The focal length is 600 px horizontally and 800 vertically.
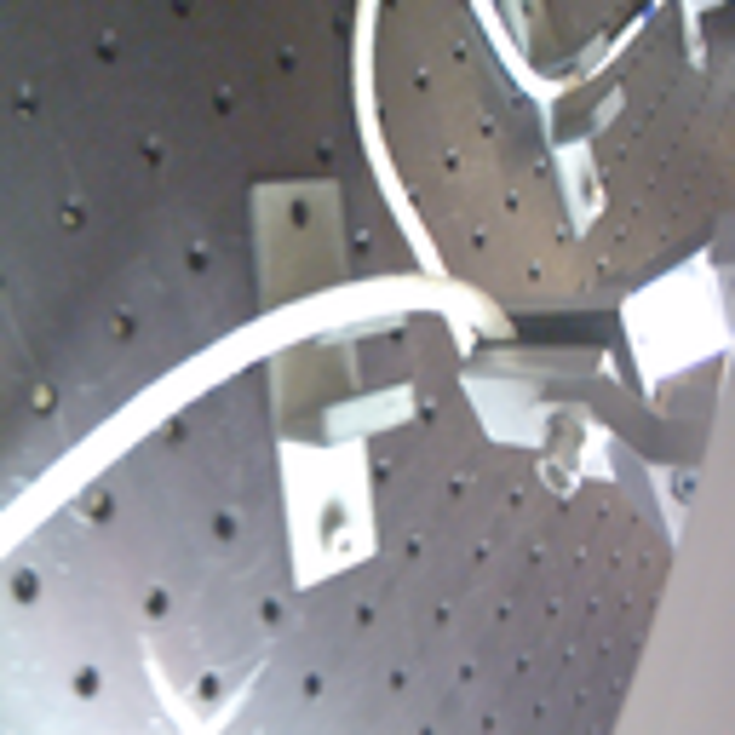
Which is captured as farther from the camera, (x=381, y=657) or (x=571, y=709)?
(x=571, y=709)

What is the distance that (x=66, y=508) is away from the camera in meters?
0.137

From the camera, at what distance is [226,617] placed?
0.162 metres

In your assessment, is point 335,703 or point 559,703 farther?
point 559,703

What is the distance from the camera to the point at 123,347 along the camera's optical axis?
0.147m

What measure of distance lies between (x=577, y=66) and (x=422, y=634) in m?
0.180

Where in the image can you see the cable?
[347,312]

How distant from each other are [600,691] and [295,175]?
24.3 cm

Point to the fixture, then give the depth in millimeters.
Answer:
[324, 416], 152 millimeters

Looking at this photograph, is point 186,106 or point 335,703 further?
point 335,703

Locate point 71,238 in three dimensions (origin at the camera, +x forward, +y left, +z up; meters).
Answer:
(0.139, 0.073, 0.024)

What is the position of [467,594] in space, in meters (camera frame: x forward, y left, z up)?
(0.220, -0.040, -0.065)

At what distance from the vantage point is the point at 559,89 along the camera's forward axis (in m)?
0.243

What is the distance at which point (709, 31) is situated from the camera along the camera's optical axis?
0.392 metres

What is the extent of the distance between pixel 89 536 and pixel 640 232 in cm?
28.9

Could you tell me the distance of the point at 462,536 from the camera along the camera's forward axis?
218 millimetres

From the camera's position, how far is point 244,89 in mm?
168

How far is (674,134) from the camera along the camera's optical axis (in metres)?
0.340

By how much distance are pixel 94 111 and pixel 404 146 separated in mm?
105
